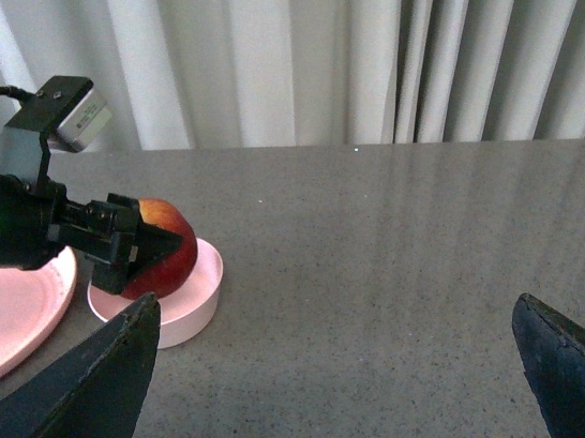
How far away does the surface at (409, 405) sit from the point where this was shot? Measure in millimetres. No need to be exact. Tell me briefly.
319 mm or so.
Give me the depth of the surface at (438, 78). Measure in millimetres. No need to be exact. Tell me briefly.
Estimated at 634 mm.
What depth does the camera see the surface at (131, 11) at? Measure in millimetres. No need to be exact. Tell me briefly.
The depth is 590 mm.
